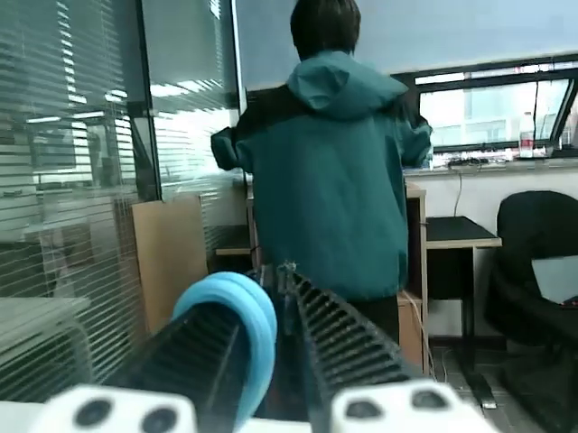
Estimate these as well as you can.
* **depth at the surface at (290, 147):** 3.6 ft
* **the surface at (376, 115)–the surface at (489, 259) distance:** 5.6 ft
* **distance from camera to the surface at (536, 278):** 7.3 ft
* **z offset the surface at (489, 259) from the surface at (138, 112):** 3.5 ft
